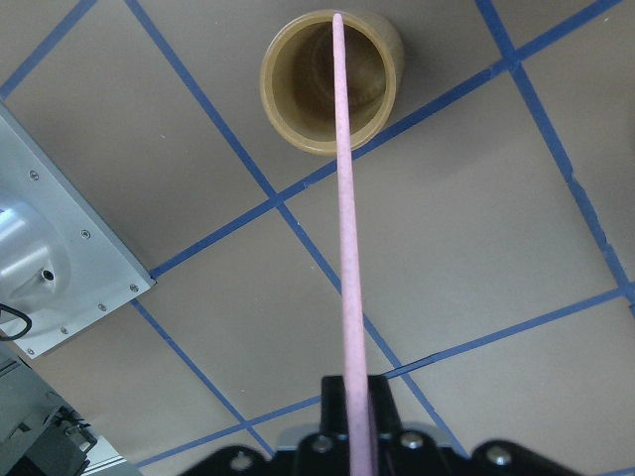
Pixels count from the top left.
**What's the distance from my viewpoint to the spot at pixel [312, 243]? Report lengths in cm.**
That's 46.5cm.

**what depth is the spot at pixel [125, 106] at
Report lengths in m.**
0.443m.

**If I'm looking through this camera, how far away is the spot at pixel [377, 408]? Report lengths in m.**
The spot at pixel [377, 408] sits about 0.133m away.

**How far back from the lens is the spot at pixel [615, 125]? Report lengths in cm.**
Around 35.7cm.

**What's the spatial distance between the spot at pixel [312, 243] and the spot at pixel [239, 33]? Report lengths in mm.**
Best guess: 204mm.

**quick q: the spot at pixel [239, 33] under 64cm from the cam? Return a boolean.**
True

